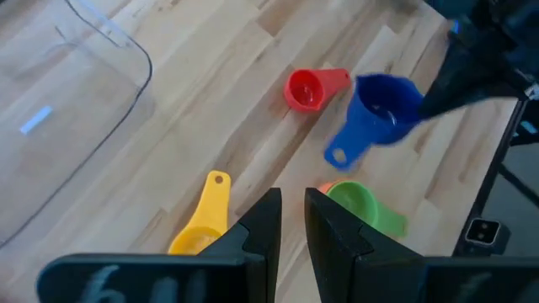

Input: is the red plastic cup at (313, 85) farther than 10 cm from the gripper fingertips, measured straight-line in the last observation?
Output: Yes.
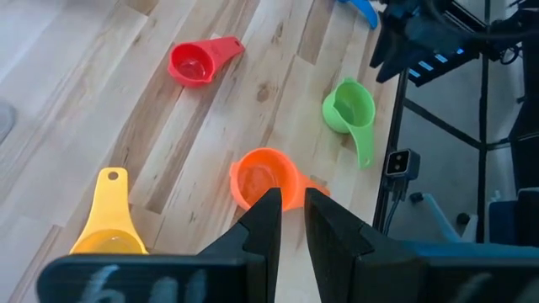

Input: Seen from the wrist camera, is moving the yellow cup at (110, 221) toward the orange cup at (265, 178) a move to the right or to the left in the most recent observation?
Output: Right.
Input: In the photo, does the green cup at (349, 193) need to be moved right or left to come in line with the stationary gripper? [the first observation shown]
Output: Left.
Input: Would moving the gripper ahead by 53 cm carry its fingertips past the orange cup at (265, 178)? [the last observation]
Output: Yes.
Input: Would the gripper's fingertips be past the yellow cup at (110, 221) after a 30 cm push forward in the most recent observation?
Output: Yes.
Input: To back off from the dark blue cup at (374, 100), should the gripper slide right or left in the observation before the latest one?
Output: Left.
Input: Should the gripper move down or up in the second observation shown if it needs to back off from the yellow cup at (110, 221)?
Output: Up.
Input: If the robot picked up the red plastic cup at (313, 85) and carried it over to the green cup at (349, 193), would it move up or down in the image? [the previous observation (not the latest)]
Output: Down.
